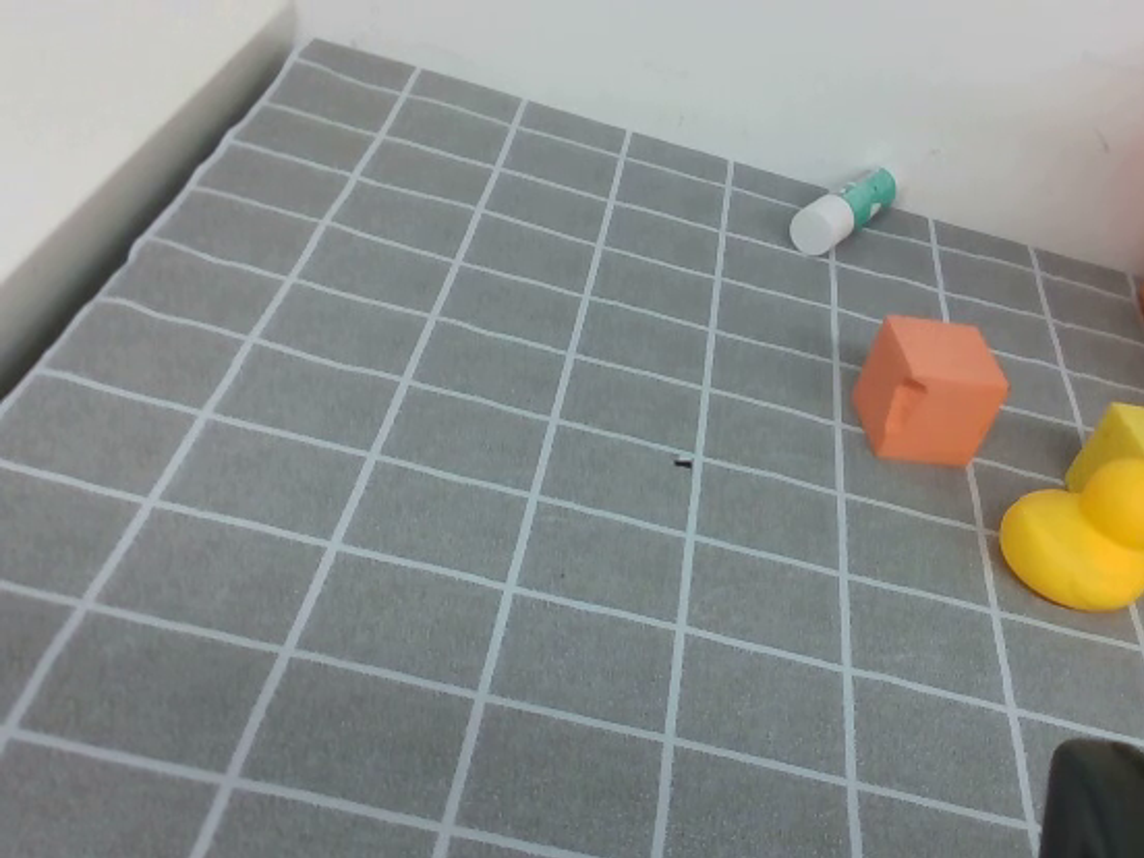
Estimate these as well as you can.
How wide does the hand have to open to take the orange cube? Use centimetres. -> Roughly 5.5 cm.
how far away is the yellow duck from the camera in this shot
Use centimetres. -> Roughly 40.1 cm.
